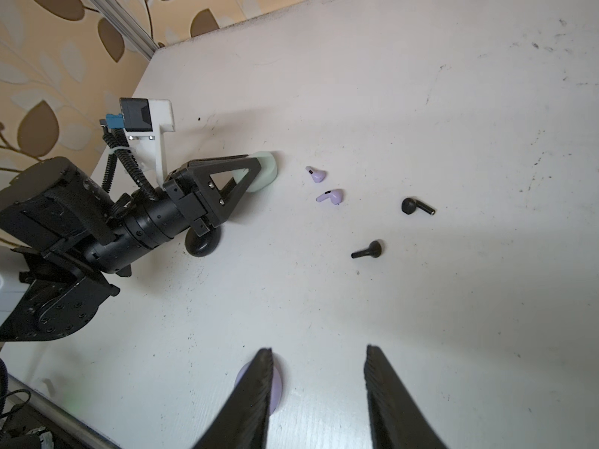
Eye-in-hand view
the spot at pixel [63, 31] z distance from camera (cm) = 58.1
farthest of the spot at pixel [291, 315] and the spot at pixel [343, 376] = spot at pixel [291, 315]
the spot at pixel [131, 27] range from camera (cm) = 67.2
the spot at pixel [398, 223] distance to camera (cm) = 26.2
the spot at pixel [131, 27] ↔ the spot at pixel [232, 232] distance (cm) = 67.1
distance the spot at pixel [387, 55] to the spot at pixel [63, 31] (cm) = 70.1
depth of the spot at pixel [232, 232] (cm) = 35.5
